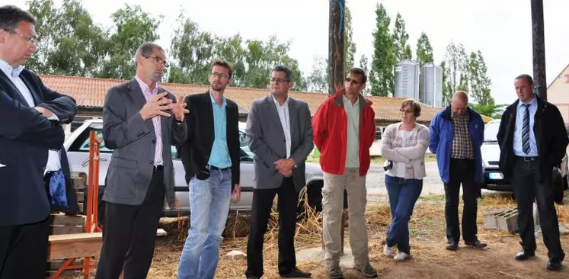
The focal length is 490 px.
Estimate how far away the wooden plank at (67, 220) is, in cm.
431.2
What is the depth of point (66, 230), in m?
4.266
